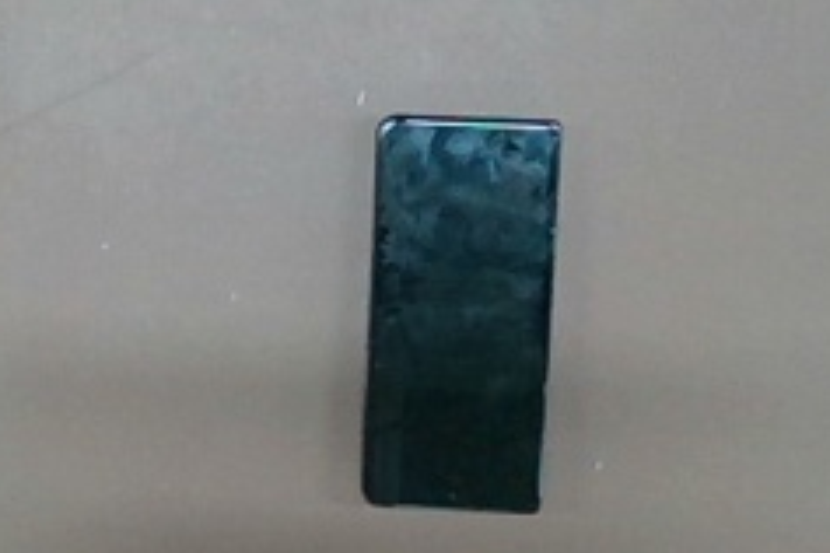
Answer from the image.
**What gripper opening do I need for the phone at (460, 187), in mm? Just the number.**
69

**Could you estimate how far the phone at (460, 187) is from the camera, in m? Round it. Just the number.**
0.53

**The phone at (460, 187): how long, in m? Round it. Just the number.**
0.15

